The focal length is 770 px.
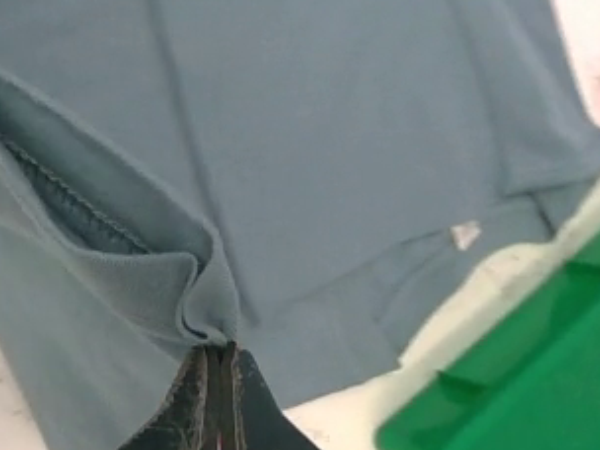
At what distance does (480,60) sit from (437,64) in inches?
1.32

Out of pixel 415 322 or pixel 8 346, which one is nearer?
pixel 8 346

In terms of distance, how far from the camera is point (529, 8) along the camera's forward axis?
477 millimetres

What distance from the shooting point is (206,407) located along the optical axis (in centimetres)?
11.0

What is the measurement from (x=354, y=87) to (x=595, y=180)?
0.657ft

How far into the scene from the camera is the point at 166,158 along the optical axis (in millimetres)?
337

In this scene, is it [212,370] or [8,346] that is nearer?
[212,370]

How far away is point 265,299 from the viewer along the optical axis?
371mm

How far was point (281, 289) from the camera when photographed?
0.377 m

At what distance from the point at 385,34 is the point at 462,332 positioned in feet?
0.580

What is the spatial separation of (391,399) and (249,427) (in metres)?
0.340

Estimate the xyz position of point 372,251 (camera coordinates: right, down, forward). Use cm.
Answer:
(3.7, 1.5, 41.3)

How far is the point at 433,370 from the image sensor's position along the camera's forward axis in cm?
44.7

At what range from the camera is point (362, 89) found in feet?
1.321

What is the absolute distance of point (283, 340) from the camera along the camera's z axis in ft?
1.246

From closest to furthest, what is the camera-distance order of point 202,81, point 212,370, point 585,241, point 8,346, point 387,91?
point 212,370, point 8,346, point 202,81, point 387,91, point 585,241

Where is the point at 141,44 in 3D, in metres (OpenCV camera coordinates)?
(-0.068, -0.076, 0.327)

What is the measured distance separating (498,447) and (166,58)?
0.315 metres

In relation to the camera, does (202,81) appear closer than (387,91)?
Yes

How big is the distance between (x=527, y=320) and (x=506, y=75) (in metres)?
0.143

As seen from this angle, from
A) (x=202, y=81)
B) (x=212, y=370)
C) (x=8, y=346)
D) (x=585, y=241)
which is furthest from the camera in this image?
(x=585, y=241)

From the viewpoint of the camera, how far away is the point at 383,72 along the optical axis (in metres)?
0.411

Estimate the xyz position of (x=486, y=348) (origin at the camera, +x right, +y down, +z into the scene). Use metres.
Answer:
(0.106, 0.071, 0.452)
